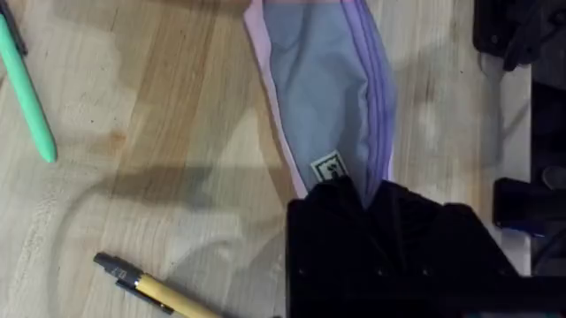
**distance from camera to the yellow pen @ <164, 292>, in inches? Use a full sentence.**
The range from the camera to the yellow pen @ <164, 292> is 8.7 in.

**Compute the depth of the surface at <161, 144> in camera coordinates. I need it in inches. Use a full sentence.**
Seen from the camera, the surface at <161, 144> lies at a depth of 9.6 in.

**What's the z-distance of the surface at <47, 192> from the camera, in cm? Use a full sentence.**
Looking through the camera, the surface at <47, 192> is about 22.3 cm away.

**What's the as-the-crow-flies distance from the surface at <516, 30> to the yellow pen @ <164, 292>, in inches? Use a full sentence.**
Measured point to point, the surface at <516, 30> and the yellow pen @ <164, 292> are 15.3 in apart.

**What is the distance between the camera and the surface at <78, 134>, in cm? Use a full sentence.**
The surface at <78, 134> is at a depth of 23.3 cm.

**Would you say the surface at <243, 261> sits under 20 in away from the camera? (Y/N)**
Y.

